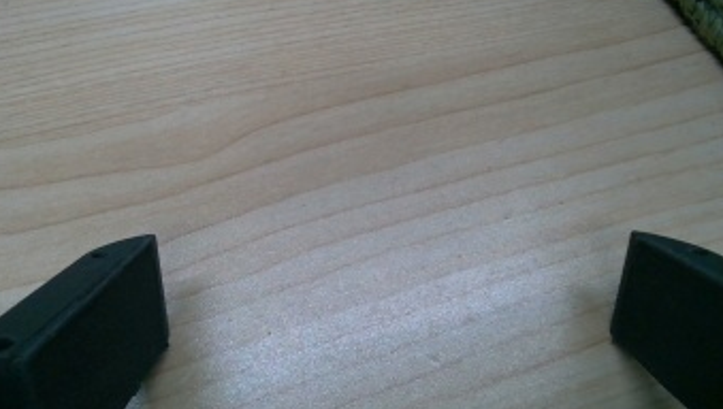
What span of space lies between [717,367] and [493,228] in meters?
0.054

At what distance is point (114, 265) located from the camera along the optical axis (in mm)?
70

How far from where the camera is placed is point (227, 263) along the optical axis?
0.355 feet

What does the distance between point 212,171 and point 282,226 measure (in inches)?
0.96

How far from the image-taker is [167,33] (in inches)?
5.45

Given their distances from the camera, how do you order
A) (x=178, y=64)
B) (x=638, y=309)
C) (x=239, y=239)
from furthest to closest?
(x=178, y=64)
(x=239, y=239)
(x=638, y=309)

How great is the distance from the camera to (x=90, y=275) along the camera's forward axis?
67mm

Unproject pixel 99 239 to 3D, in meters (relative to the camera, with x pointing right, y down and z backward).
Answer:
(-0.064, 0.009, -0.108)

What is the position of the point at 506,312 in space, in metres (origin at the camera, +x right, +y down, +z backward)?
(0.034, 0.025, -0.108)

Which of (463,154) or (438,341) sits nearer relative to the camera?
(438,341)

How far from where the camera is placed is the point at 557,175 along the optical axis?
125mm

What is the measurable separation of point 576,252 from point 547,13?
80 mm

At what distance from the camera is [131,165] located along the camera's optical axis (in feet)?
0.387

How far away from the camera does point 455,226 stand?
0.383 ft

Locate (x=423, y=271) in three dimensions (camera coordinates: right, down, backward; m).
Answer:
(0.015, 0.016, -0.111)

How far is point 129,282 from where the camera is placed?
0.072m

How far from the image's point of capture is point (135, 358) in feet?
0.240

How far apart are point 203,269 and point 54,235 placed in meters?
0.038

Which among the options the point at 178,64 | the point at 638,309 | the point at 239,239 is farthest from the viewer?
the point at 178,64

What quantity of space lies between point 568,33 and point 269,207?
107 millimetres

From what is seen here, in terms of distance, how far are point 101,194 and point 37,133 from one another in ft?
0.092

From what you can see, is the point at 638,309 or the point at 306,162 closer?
the point at 638,309

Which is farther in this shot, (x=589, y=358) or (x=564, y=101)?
(x=564, y=101)
